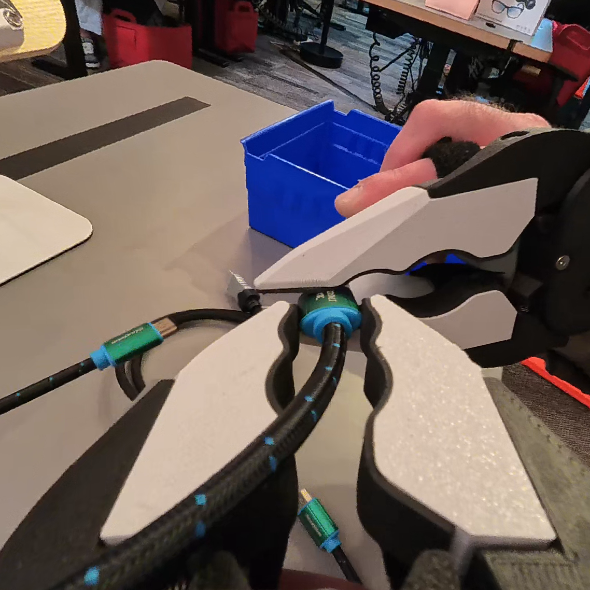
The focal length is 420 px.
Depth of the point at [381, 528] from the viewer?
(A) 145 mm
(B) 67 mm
(B) 67 mm
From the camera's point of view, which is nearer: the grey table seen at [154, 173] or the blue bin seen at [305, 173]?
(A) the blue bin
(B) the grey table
(A) the blue bin
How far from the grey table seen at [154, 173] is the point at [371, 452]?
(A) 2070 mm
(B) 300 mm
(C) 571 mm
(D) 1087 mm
(C) 571 mm
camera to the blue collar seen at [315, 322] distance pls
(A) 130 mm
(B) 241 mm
(A) 130 mm
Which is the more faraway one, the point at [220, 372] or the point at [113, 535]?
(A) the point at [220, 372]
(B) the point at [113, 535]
(A) the point at [220, 372]
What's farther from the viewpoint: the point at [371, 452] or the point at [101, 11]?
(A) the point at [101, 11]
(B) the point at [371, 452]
(A) the point at [101, 11]
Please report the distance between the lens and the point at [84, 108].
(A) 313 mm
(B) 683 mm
(B) 683 mm
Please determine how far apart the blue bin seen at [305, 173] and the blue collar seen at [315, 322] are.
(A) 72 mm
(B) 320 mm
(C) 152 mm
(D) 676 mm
(B) 320 mm
